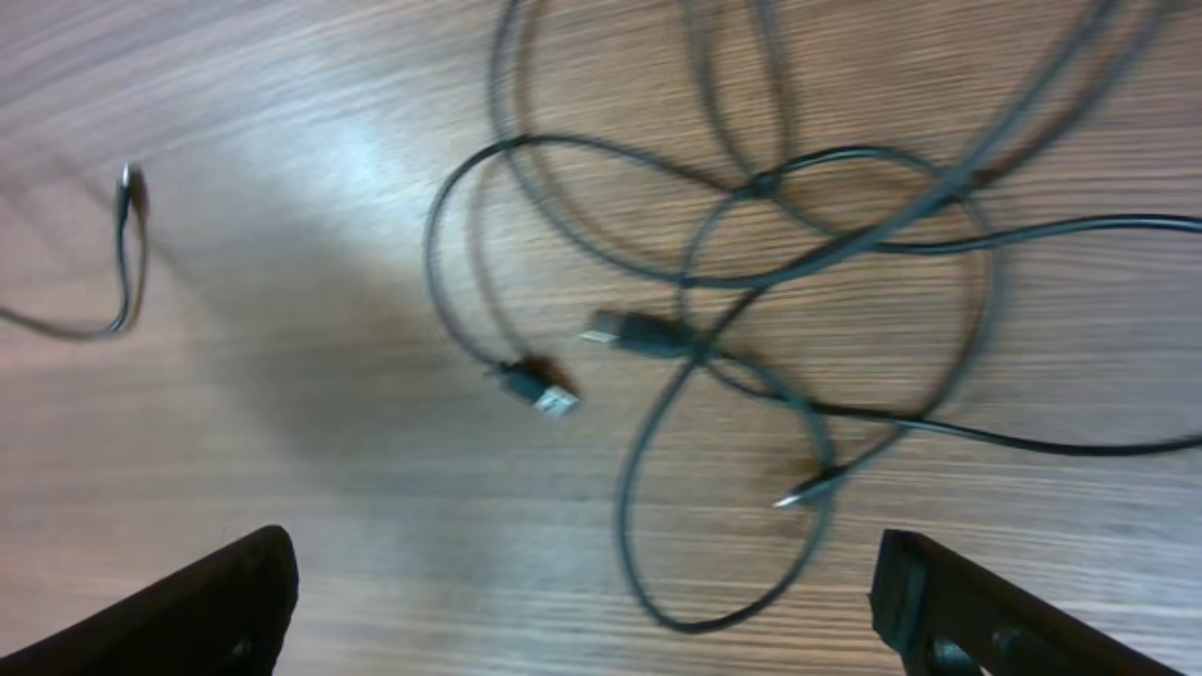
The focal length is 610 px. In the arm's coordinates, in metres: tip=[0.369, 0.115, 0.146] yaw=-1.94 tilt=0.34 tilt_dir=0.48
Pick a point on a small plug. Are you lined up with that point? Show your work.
Small plug: at (645, 335)
Where the gripper would land: (700, 347)
Error right in the picture ~ -0.022 m
Error up in the picture ~ 0.004 m
Picture right, in the arm's axes = (cos(yaw), sin(yaw)) = (cos(-1.94), sin(-1.94)) = (-0.361, -0.933)
Picture up, in the arm's axes = (-sin(yaw), cos(yaw)) = (0.933, -0.361)
Move = error right * picture right + error up * picture up = -0.022 * (-0.361, -0.933) + 0.004 * (0.933, -0.361) = (0.012, 0.019) m
Goal = tip + move = (0.369, 0.115) + (0.012, 0.019) = (0.381, 0.134) m
Distance to move = sqrt(0.012**2 + 0.019**2) = 0.022 m
Lined up (within 0.02 m)? 0.022 >= 0.02, so no
